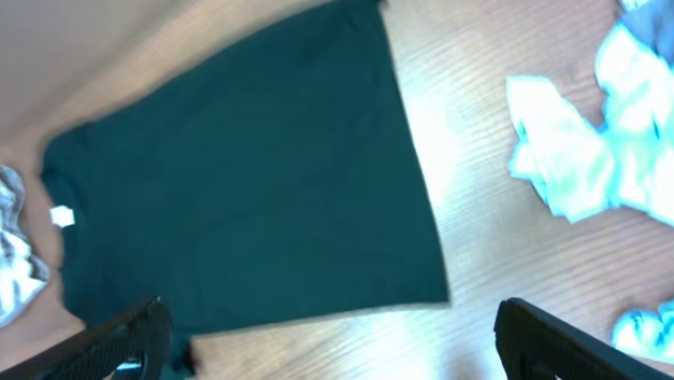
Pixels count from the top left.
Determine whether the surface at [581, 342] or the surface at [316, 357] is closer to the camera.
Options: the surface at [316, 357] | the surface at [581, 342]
the surface at [581, 342]
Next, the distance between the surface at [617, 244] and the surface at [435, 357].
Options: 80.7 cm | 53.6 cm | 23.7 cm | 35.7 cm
23.7 cm
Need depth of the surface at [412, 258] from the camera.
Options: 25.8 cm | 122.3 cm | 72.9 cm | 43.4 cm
43.4 cm
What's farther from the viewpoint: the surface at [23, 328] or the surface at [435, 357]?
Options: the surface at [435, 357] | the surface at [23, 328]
the surface at [23, 328]
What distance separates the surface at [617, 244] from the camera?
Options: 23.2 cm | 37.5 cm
37.5 cm
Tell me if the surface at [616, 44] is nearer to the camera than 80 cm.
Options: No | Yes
Yes
